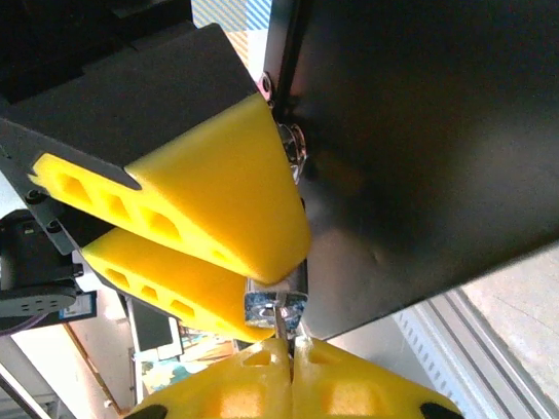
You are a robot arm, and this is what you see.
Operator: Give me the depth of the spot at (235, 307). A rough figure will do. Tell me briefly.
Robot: The spot at (235, 307) lies at roughly 0.12 m from the camera.
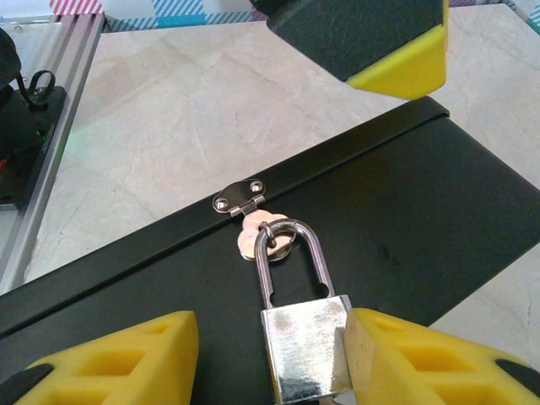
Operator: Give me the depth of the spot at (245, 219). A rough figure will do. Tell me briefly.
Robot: The spot at (245, 219) lies at roughly 0.13 m from the camera.
